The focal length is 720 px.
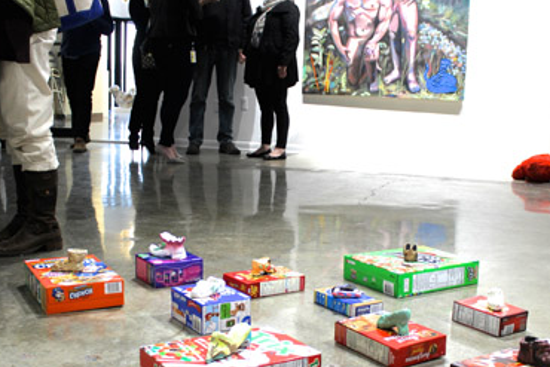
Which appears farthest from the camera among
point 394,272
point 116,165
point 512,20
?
point 512,20

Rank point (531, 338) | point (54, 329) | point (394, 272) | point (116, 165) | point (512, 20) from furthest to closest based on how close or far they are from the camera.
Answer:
point (512, 20) > point (116, 165) > point (394, 272) > point (54, 329) > point (531, 338)

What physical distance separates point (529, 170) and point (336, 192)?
1.67m

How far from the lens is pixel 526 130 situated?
5.87 metres

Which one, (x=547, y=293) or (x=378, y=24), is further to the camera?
(x=378, y=24)

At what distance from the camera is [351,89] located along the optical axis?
20.7 feet

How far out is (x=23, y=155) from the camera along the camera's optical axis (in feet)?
7.64

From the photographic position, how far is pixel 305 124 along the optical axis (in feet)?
21.4

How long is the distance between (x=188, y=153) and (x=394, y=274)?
158 inches

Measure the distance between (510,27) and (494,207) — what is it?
2626 mm

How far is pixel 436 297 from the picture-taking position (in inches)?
82.5

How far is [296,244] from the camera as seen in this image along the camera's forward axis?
2714mm

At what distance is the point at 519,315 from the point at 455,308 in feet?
0.54

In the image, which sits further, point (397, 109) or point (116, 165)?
point (397, 109)

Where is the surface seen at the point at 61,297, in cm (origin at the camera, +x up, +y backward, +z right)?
(-29, -184, -55)

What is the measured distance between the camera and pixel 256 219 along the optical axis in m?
3.18

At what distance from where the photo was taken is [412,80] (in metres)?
6.11

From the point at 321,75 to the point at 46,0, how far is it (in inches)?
169

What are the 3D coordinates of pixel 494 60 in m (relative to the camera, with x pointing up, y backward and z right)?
(1.00, -5.92, 1.78)

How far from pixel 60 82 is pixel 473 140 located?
15.6 ft

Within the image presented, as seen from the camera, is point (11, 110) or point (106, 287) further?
point (11, 110)

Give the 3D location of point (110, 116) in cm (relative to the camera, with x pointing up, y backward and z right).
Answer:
(95, -1039, -234)

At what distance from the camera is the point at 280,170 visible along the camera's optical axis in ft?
16.5
